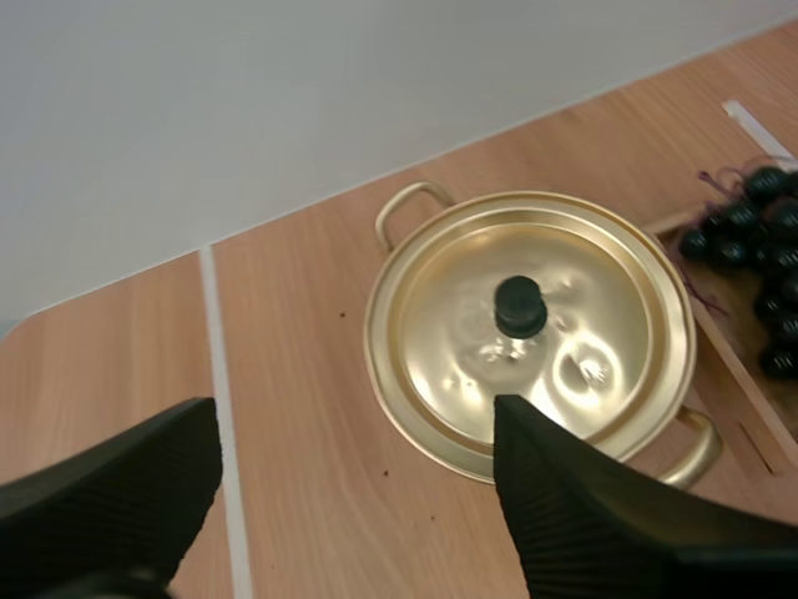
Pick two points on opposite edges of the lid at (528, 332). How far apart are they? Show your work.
True size ~ 16.5 cm
Opposite edges: (366, 359), (687, 306)
Apparent size = sqrt((687 - 366)**2 + (359 - 306)**2) = 325 px
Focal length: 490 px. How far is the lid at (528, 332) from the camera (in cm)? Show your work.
Depth = focal length * true size / apparent size = 490 * 16.5 / 325 = 24.9 cm
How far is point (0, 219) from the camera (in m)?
0.335
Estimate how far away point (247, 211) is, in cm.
41.2
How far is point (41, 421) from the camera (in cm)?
39.3
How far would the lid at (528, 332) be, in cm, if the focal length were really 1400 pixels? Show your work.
Depth = focal length * true size / apparent size = 1400 * 16.5 / 325 = 71.1 cm
